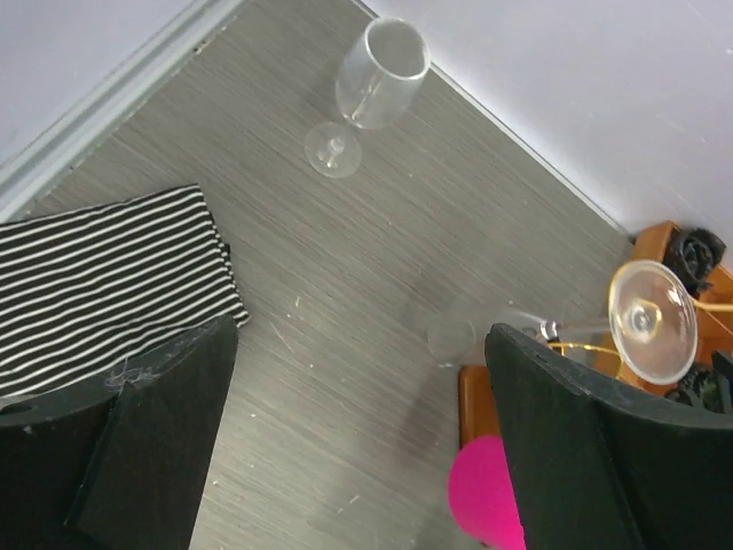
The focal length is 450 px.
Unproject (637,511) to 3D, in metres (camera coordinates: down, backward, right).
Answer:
(0.036, -0.069, 0.042)

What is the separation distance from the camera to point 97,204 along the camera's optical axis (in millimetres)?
417

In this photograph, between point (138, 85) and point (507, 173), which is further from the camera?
point (507, 173)

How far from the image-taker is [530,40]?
20.88 inches

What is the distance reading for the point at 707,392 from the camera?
0.568 metres

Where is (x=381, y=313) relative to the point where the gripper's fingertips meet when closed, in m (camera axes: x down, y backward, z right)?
(0.023, -0.348, 0.019)

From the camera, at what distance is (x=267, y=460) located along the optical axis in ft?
1.383

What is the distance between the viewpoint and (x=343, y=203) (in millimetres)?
509

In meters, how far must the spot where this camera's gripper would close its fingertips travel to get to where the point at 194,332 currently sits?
0.052

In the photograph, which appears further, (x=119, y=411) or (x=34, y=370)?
(x=34, y=370)

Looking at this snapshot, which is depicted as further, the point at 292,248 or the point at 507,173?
the point at 507,173

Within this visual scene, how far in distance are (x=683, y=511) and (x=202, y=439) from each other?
10.6 centimetres

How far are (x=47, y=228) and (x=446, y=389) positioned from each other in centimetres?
42.0

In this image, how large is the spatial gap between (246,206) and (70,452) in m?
0.422

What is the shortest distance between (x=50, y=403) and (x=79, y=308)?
359 mm

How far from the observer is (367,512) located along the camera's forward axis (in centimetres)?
44.4

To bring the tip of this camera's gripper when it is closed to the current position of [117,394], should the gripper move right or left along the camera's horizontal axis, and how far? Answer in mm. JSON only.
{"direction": "left", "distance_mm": 44}

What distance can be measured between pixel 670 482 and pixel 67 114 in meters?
0.531

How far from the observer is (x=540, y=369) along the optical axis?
104mm

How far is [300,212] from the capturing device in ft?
1.602

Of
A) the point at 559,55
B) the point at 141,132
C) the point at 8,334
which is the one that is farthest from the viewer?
the point at 559,55

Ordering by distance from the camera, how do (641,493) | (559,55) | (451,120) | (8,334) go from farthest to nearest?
1. (451,120)
2. (559,55)
3. (8,334)
4. (641,493)

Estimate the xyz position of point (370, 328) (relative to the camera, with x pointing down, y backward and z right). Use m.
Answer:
(0.055, -0.488, 0.004)

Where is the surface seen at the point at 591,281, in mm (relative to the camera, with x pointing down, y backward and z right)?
(6, -623, 314)

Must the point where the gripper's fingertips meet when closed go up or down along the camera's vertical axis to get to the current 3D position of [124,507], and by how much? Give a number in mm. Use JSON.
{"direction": "down", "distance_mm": 25}

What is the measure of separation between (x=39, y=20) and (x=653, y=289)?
49.3cm

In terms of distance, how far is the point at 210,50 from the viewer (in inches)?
19.31
